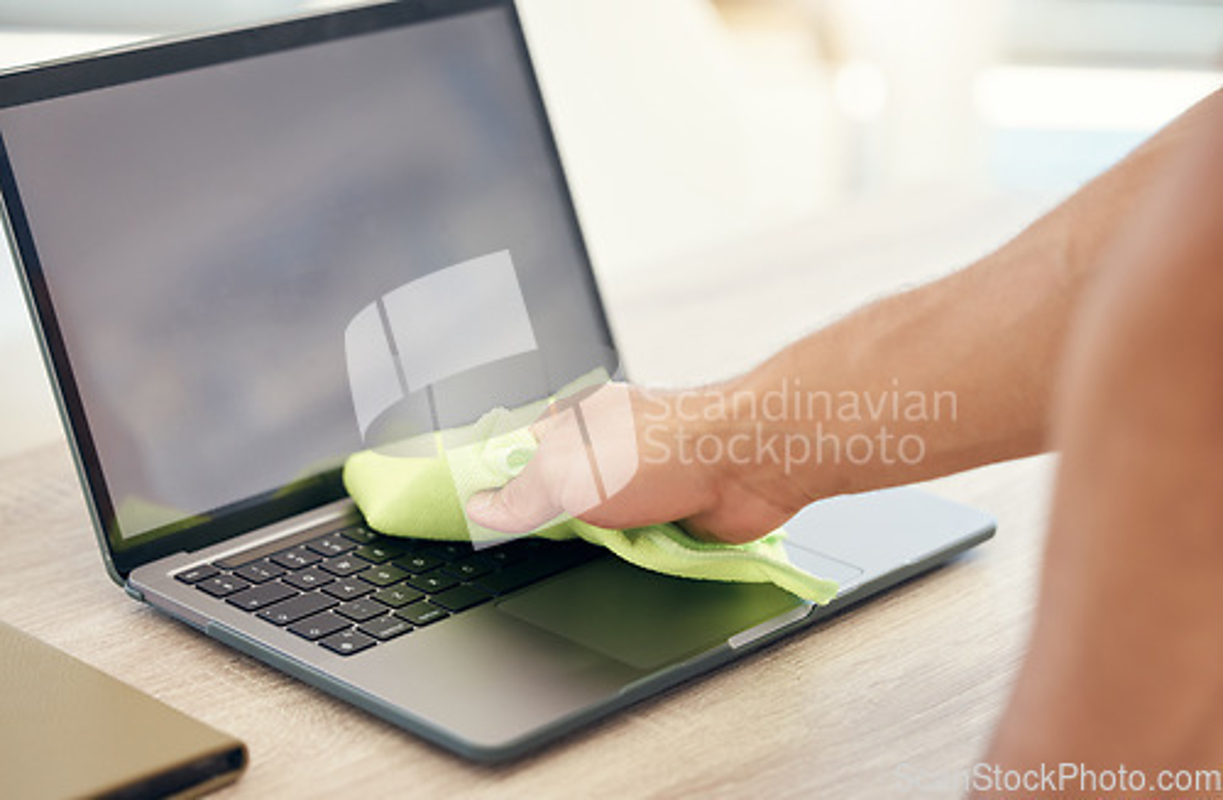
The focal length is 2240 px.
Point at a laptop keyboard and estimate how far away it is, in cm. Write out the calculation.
Location: (375, 581)
Edge pixels: (174, 576), (595, 551)
Size in pixels = √((595 − 174)² + (576 − 551)²) = 422 px
Real size ≈ 20.0 cm
Distance from the camera = focal length × real size / size in pixels = 2240 × 20.0 / 422 = 106.2 cm
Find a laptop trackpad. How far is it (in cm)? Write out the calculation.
Location: (646, 612)
Edge pixels: (500, 607), (801, 603)
Size in pixels = √((801 − 500)² + (607 − 603)²) = 301 px
Real size ≈ 13.8 cm
Distance from the camera = focal length × real size / size in pixels = 2240 × 13.8 / 301 = 102.7 cm
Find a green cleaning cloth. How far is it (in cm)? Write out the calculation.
Location: (497, 463)
Edge pixels: (351, 463), (835, 585)
Size in pixels = √((835 − 351)² + (585 − 463)²) = 499 px
Real size ≈ 24.4 cm
Distance from the camera = focal length × real size / size in pixels = 2240 × 24.4 / 499 = 109.5 cm
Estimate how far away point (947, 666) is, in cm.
101.3
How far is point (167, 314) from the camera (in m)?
1.15
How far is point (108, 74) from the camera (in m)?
1.14
